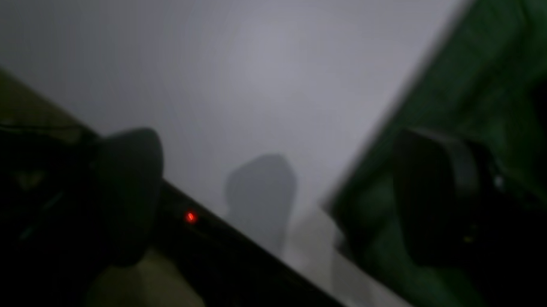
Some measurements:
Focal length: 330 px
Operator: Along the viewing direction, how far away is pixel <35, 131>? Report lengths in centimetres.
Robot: ~16.9 centimetres
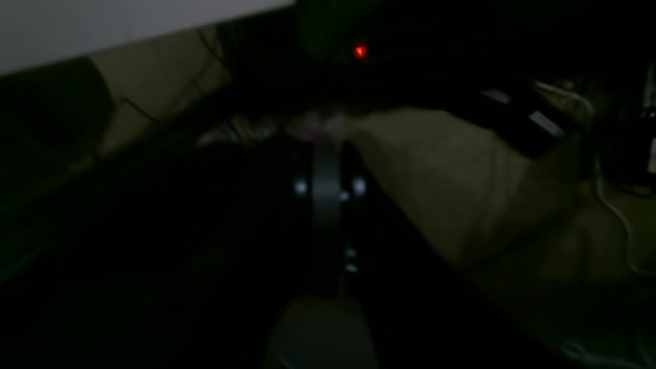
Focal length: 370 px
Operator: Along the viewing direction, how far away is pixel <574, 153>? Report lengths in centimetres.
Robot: ~75.6 centimetres
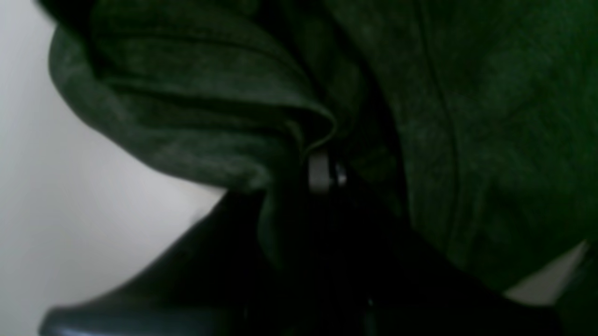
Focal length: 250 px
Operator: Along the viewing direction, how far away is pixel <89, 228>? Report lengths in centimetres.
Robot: ~11.1 centimetres
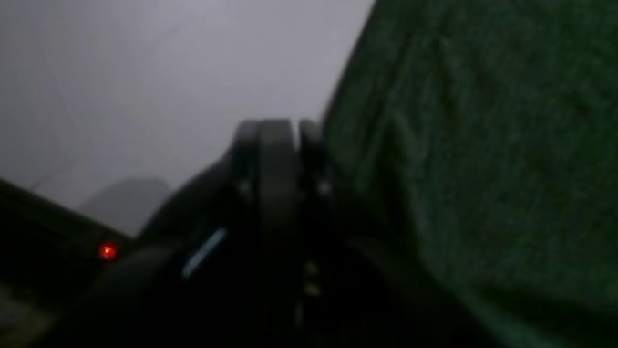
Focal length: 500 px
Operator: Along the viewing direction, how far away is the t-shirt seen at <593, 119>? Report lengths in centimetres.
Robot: ~20.3 centimetres
